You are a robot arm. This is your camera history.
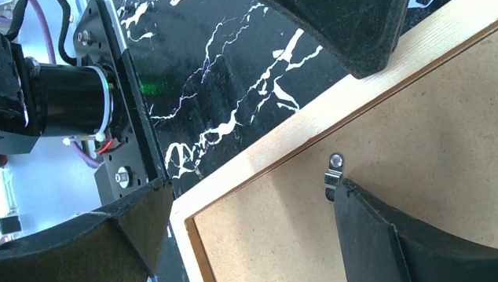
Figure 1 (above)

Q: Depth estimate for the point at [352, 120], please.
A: 14.6 centimeters
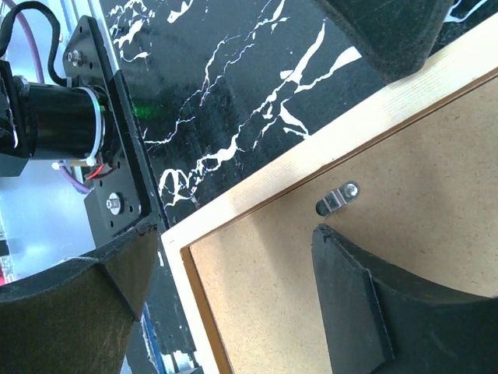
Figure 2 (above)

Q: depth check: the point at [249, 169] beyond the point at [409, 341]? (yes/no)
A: Yes
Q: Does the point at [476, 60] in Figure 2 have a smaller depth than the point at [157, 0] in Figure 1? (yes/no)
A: Yes
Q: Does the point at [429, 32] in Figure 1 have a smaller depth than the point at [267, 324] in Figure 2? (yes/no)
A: Yes
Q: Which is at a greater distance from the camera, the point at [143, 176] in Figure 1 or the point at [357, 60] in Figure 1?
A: The point at [143, 176] in Figure 1
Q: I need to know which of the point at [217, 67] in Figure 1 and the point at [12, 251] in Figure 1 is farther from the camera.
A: The point at [217, 67] in Figure 1
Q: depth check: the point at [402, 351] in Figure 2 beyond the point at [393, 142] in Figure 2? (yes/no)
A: No
